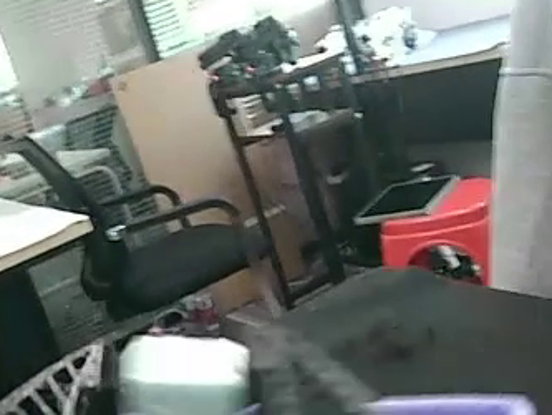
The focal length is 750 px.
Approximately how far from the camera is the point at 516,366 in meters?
0.461

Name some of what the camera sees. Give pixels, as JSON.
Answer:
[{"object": "office chair", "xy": [161, 254]}, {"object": "eraser", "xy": [184, 404]}]

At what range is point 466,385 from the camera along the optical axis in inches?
17.86

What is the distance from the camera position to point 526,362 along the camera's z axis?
18.16 inches

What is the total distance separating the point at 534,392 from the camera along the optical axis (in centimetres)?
43.3

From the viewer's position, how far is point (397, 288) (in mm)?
607
